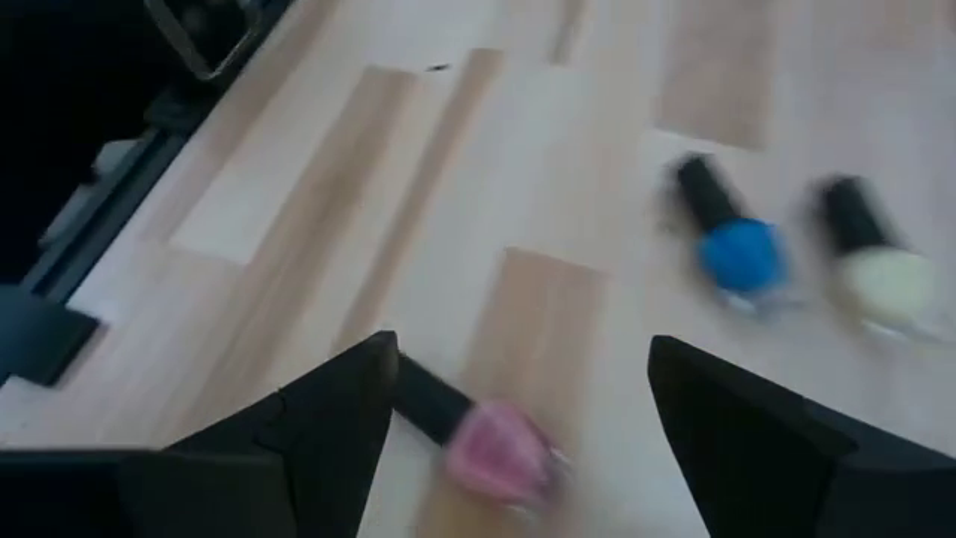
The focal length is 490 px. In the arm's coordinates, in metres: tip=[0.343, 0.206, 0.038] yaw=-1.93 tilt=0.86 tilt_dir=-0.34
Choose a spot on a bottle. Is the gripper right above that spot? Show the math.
Bottle: pixel (486, 449)
Where the gripper would land: (515, 405)
Error right in the image ≈ -0.010 m
Error up in the image ≈ -0.014 m
Image right, in the arm's axes = (cos(yaw), sin(yaw)) = (cos(-1.93), sin(-1.93)) = (-0.352, -0.936)
Image up, in the arm's axes = (-sin(yaw), cos(yaw)) = (0.936, -0.352)
Move = error right · image right + error up · image up = -0.010 · (-0.352, -0.936) + (-0.014) · (0.936, -0.352) = (-0.010, 0.014) m
Goal = tip + move = (0.343, 0.206) + (-0.010, 0.014) = (0.333, 0.220) m
Length of the move = √((-0.010)² + 0.014²) = 0.017 m
Lined up (within 0.02 m)? 0.017 < 0.02, so yes
